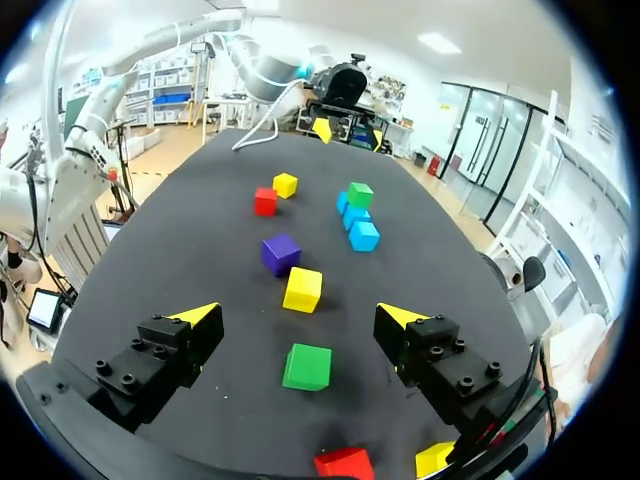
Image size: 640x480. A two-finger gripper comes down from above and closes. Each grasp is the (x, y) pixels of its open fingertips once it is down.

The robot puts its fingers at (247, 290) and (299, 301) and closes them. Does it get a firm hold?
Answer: No

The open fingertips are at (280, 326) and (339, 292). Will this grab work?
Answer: No

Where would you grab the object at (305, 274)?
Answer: [[275, 290], [325, 300]]

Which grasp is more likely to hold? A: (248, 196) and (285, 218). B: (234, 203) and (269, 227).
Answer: A

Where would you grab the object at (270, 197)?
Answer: [[248, 204], [281, 208]]

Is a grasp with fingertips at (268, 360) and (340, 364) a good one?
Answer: Yes

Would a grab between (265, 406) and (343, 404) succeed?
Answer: No

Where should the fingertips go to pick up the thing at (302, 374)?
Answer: [[272, 365], [335, 376]]

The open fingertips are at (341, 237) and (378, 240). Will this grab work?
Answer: Yes

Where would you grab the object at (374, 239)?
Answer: [[341, 239], [380, 242]]

